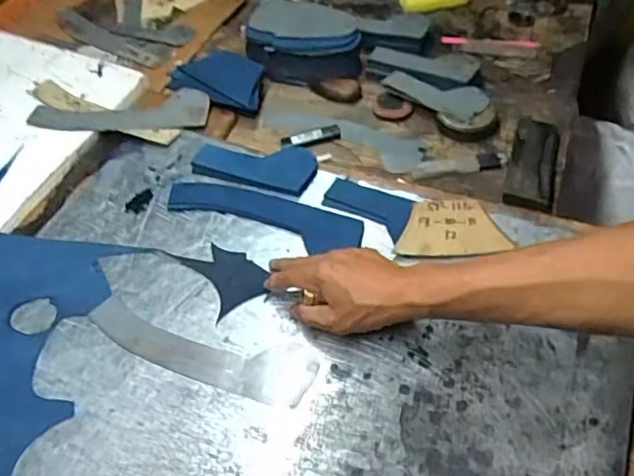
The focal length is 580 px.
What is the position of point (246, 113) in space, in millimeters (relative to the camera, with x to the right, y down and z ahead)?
(-95, -168, 782)

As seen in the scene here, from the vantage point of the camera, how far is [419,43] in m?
0.898

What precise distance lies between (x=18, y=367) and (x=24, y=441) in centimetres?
7.6

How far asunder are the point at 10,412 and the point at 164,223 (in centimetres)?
24.7

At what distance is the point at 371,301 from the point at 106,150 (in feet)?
1.392

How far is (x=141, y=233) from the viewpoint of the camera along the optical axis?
2.141ft

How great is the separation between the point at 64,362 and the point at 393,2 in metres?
0.773

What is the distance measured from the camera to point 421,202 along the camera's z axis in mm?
648

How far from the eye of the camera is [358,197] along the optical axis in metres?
0.665

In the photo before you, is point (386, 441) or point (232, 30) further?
point (232, 30)

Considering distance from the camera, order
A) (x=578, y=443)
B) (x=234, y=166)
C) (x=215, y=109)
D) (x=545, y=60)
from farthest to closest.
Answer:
(x=545, y=60)
(x=215, y=109)
(x=234, y=166)
(x=578, y=443)

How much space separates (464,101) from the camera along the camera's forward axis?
762 millimetres

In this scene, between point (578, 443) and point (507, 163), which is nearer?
point (578, 443)

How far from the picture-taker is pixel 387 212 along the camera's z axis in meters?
0.648

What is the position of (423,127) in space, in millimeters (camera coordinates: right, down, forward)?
(142, -147, 770)

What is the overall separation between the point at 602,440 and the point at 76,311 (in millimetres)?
502

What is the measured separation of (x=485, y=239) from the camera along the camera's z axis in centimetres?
61.1

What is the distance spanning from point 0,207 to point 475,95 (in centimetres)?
60.3

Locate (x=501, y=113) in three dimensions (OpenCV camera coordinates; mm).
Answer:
(253, -170, 793)

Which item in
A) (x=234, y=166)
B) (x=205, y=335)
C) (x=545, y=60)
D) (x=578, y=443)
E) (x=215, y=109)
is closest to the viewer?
(x=578, y=443)

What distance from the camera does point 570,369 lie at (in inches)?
20.36

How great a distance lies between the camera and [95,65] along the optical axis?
0.808 metres
